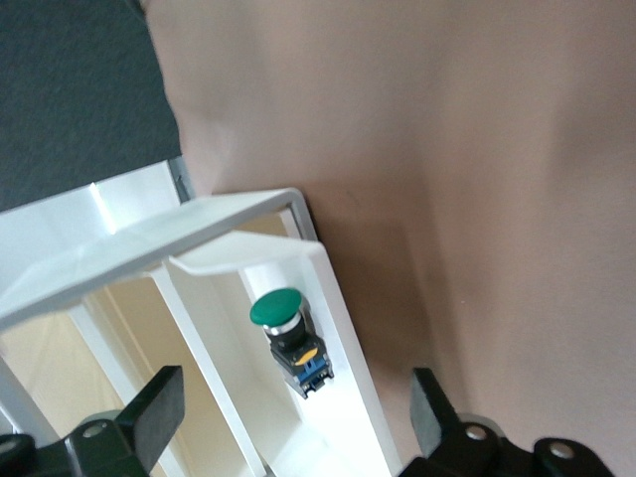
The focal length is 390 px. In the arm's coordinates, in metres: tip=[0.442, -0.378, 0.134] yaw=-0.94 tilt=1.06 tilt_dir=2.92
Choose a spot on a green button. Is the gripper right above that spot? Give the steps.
Green button: at (276, 307)
Spot straight below the gripper: (491, 254)
Offset right in the image ≈ -0.087 m
Offset up in the image ≈ -0.055 m
Image right, in the arm's axes = (cos(yaw), sin(yaw)) = (cos(-0.94), sin(-0.94)) = (0.590, -0.808)
Image up, in the arm's axes = (-sin(yaw), cos(yaw)) = (0.808, 0.590)
Move = offset right · image right + offset up · image up = -0.087 · (0.590, -0.808) + (-0.055) · (0.808, 0.590) = (-0.096, 0.038) m
New position = tip + move = (0.442, -0.378) + (-0.096, 0.038) = (0.346, -0.340) m
Length of the move = √((-0.096)² + 0.038²) = 0.103 m
Lined up (within 0.02 m)? 0.103 ≥ 0.02, so no
